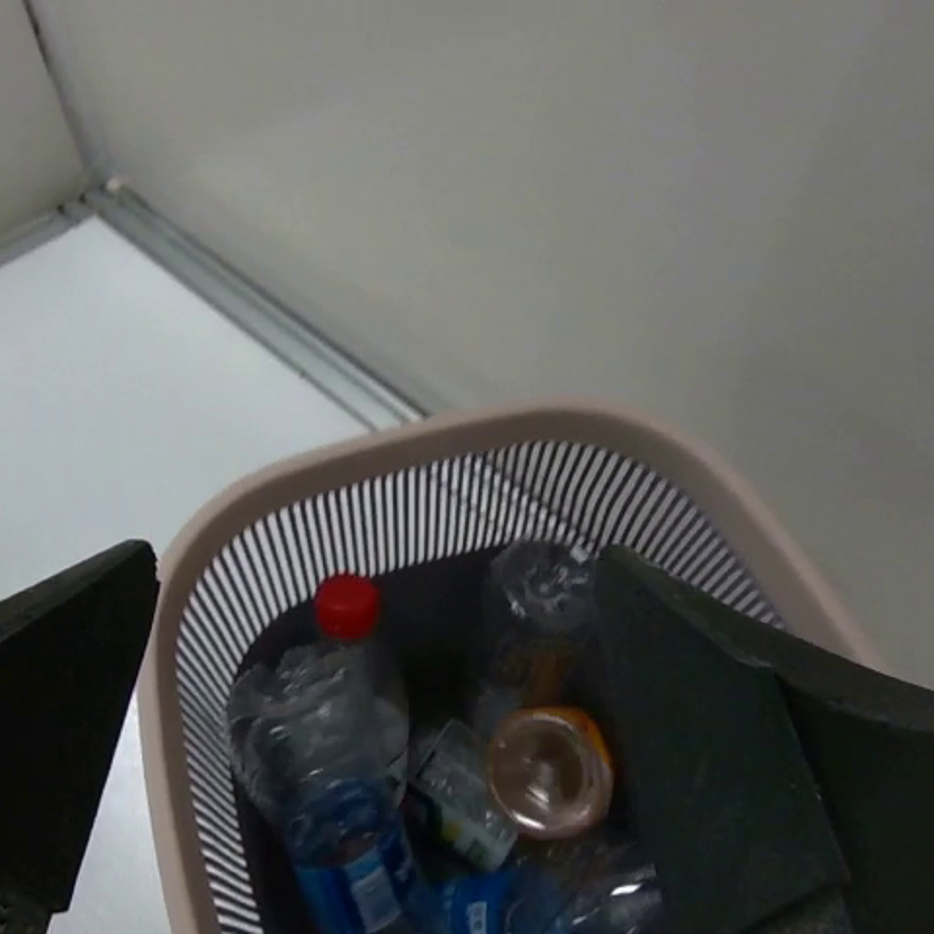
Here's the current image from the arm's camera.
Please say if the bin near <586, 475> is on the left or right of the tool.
right
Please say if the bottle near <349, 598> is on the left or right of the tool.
left
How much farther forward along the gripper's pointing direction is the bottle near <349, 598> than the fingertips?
10.5cm
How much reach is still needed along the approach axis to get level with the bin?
14.3cm
